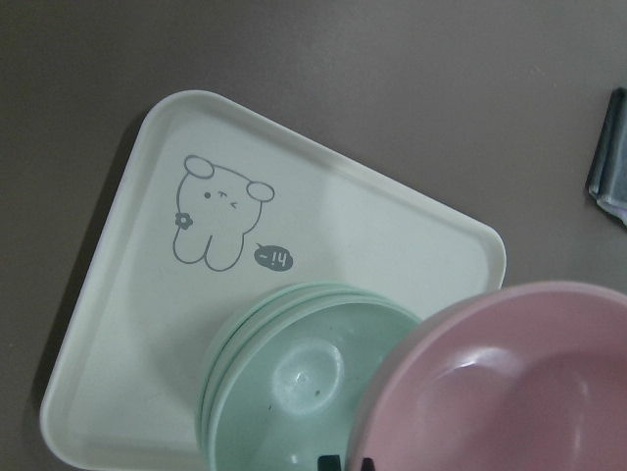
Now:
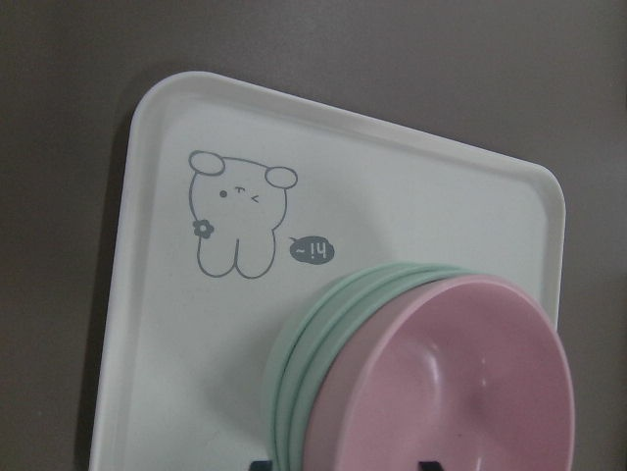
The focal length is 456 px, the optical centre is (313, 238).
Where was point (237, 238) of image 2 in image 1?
[211, 235]
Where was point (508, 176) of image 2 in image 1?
[461, 231]
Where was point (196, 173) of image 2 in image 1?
[188, 173]
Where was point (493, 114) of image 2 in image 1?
[459, 175]
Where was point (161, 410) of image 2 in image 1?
[114, 364]
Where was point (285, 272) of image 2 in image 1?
[246, 271]
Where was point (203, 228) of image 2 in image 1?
[183, 220]
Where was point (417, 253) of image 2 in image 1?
[365, 280]
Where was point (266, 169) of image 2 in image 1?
[249, 182]
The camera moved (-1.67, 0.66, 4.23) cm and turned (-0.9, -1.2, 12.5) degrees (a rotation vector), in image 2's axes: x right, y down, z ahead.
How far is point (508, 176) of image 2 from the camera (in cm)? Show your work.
Match in image 1: (461, 231)
Lens distortion: small
Without the rotation = (461, 231) rotated by (0.9, 1.2, -12.5) degrees = (466, 191)
Parallax in x = 466 - 508 = -42 px
Pixels from centre = 466 - 313 = 153 px
Depth = (focal length * move right - pixels from centre * move ahead) / parallax = (456 * (-1.67) - 153 * 4.23) / (-42) = (-761.52 - 647.19) / (-42) = -1408.71 / (-42) = 33.5 cm
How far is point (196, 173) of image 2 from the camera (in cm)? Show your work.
Match in image 1: (188, 173)
Lens distortion: small
Without the rotation = (188, 173) rotated by (0.9, 1.2, -12.5) degrees = (186, 194)
Parallax in y = 194 - 173 = 21 px
Pixels from centre = 194 - 238 = -44 px
Depth = (focal length * move down - pixels from centre * move ahead) / parallax = (456 * 0.66 - (-44) * 4.23) / 21 = (300.96 - (-186.12)) / 21 = 487.08 / 21 = 23.2 cm
